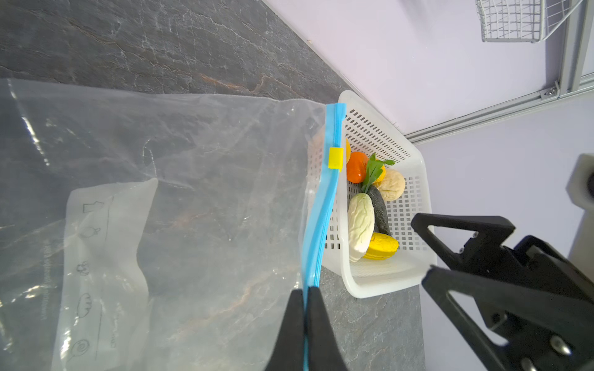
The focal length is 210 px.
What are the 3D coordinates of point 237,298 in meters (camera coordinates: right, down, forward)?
(-0.076, 0.130, 0.251)

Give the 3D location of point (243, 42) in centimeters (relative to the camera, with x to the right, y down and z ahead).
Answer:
(-8.9, -20.0, 32.0)

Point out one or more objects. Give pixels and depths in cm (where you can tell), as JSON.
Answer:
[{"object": "yellow slider", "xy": [336, 158]}, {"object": "white perforated basket", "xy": [379, 285], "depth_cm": 27.9}, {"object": "light-blue zipper", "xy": [320, 224], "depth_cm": 10.7}, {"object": "clear zip-top bag", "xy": [192, 192]}]

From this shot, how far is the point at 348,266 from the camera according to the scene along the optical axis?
0.778 ft

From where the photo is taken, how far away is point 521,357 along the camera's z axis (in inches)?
4.87

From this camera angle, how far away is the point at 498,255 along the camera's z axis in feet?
0.623

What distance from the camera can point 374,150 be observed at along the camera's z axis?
455mm

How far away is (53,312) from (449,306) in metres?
0.281

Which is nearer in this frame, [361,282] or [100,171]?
[100,171]

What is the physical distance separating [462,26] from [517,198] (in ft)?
1.524

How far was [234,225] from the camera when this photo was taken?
26.2cm

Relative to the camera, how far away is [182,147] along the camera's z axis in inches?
9.31

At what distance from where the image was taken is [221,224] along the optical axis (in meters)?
0.252

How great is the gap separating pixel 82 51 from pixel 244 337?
32.0 cm

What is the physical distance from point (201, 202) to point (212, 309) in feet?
0.363

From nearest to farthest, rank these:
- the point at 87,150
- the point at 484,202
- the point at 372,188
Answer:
the point at 87,150 < the point at 372,188 < the point at 484,202

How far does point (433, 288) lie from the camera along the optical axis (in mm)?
138

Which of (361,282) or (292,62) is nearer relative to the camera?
(361,282)
